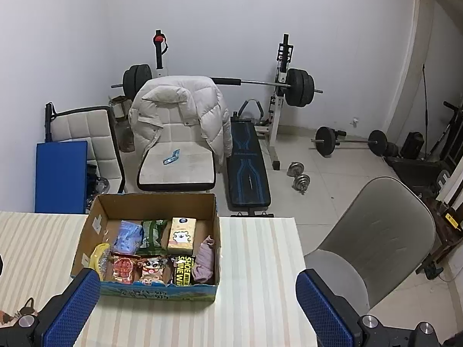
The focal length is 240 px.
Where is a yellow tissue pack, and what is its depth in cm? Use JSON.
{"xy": [181, 236], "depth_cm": 56.7}
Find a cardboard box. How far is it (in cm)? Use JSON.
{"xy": [92, 226], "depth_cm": 56.3}
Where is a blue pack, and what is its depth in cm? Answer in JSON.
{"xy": [128, 236], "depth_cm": 57.7}
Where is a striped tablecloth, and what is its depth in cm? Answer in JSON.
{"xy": [248, 249], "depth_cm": 60.1}
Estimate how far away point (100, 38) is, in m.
1.333
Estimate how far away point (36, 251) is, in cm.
59.2
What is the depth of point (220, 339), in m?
0.448
